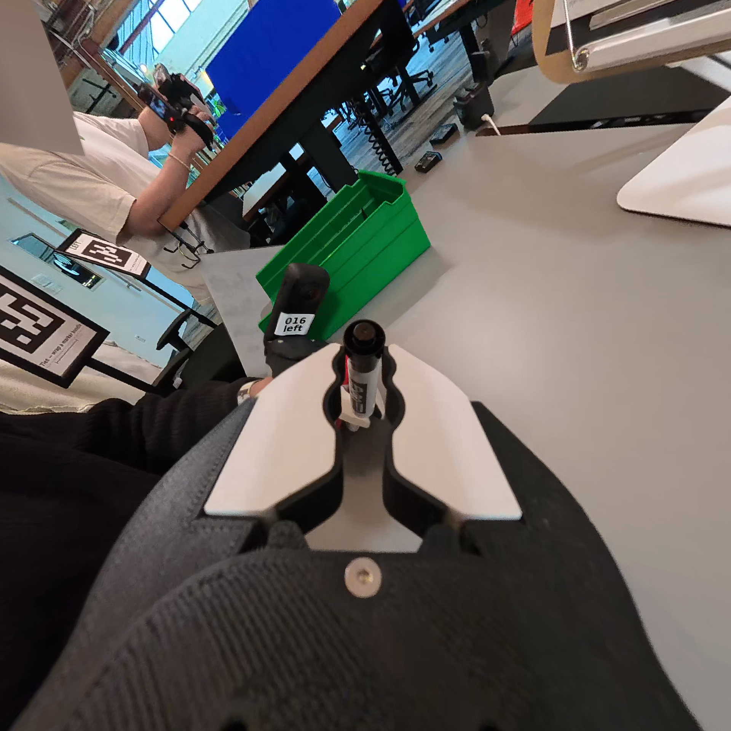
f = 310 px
How far away does the white shirt seen at [99, 185] sit from the point where this was shot?
=> ~81.0 centimeters
How far away does the black-and-white marker seen at [362, 383] sit from the point where this was shot?
=> ~15.8 centimeters
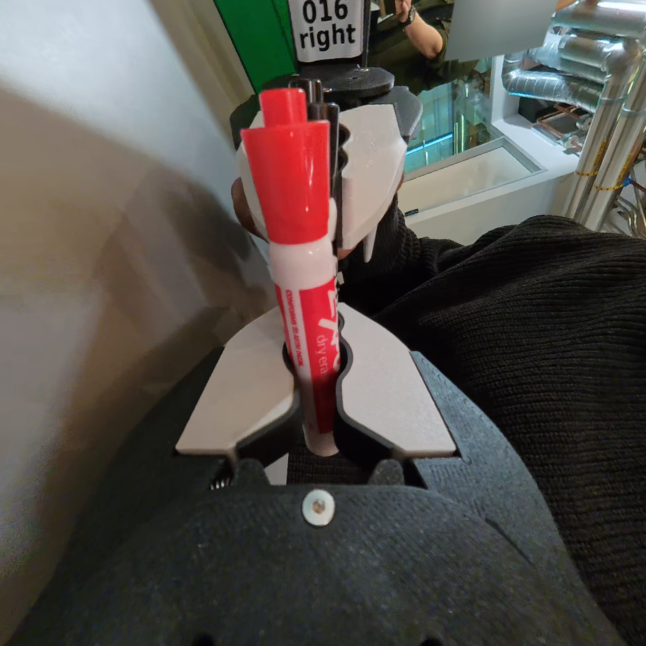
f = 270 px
How far away does the red marker seen at [297, 216] sit from the point where this was shot?
=> ~6.0 centimeters
How far away does point [549, 199] sit from the point where this was shot?
=> ~274.2 centimeters
